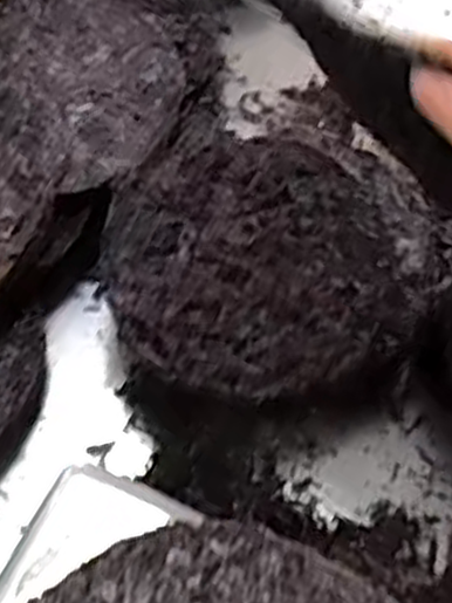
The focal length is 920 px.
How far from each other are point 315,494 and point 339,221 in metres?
0.185

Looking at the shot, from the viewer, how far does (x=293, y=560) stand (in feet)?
1.438

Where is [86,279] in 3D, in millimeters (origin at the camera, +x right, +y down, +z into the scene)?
(-108, -17, 709)

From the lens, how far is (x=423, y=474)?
0.652m

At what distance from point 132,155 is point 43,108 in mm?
81

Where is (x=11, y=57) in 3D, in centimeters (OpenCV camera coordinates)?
(-17.4, -19.7, 72.1)

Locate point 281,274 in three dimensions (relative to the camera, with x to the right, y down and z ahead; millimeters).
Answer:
(37, -19, 629)

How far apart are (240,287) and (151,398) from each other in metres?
0.112

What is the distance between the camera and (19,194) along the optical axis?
639 mm

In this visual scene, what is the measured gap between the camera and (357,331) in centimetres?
60.5

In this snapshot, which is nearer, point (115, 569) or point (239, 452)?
point (115, 569)

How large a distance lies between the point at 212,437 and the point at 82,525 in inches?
8.23

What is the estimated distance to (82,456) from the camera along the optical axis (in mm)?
655

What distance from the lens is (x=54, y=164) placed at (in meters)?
0.676

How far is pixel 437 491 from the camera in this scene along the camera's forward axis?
647 millimetres

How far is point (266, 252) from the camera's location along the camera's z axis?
0.635m

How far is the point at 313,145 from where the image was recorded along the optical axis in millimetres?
675

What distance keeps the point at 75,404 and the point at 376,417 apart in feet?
0.709

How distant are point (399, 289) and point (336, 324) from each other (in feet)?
0.173
